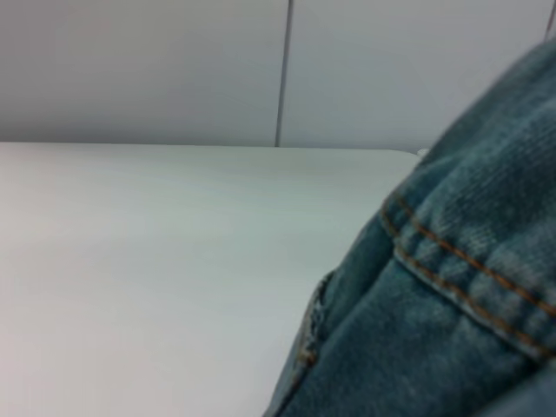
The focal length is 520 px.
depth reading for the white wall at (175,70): 64.1 centimetres
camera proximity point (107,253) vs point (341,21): Point (107,253)
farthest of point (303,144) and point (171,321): Point (303,144)
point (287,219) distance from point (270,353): 19.6 centimetres
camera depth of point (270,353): 30.8 centimetres
